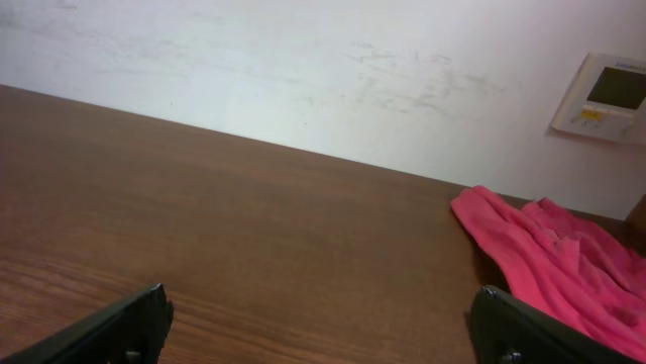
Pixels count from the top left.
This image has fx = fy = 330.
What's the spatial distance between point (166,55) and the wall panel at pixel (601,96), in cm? Approximately 73.5 cm
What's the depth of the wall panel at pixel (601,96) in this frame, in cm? Approximately 52.2 cm
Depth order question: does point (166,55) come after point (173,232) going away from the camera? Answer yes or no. Yes
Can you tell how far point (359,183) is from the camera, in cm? Approximately 54.9 cm
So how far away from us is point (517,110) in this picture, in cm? Approximately 55.3 cm
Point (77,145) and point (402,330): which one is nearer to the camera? Point (402,330)
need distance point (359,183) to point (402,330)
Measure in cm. Approximately 28.1 cm
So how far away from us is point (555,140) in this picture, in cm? Approximately 56.7 cm
